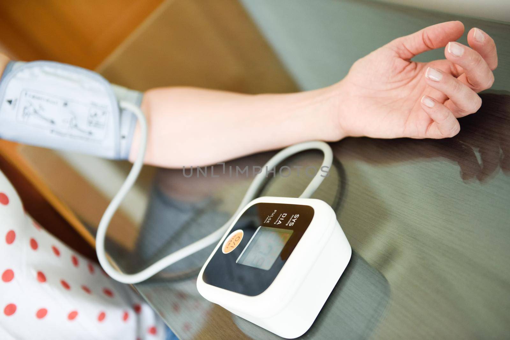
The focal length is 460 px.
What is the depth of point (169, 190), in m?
0.564
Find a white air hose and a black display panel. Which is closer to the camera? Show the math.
White air hose: at (212, 236), depth ≈ 45.6 cm
Black display panel: at (264, 266), depth ≈ 36.1 cm
Depths: 36.1 < 45.6
Answer: black display panel
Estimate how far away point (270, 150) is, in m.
0.542
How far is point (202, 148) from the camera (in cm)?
56.2
